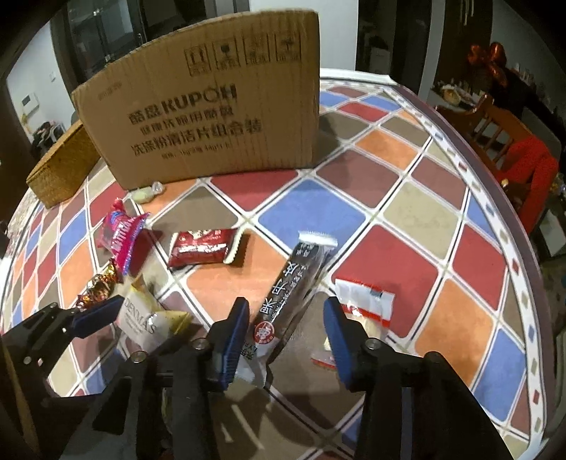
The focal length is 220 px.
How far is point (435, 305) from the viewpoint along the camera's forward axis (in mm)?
127

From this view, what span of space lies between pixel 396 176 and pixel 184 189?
221 millimetres

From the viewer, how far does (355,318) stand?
119mm

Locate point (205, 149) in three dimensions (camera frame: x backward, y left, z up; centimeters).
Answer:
(-17.7, 7.4, 8.6)

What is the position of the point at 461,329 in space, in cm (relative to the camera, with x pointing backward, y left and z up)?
(-11.4, -13.0, -6.4)

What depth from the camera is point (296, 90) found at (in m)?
0.132

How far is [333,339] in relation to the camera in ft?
0.303

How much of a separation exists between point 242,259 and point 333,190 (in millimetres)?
101

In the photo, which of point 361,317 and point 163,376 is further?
point 361,317

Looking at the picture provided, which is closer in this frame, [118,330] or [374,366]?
[374,366]

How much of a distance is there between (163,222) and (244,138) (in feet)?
0.352

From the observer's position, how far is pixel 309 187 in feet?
0.632

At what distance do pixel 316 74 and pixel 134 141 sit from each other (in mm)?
172

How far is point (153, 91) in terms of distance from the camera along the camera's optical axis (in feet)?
0.383

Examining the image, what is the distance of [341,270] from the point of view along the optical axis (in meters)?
0.149

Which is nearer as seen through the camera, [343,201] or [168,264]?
[168,264]

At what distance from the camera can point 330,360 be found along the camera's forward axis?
112 millimetres
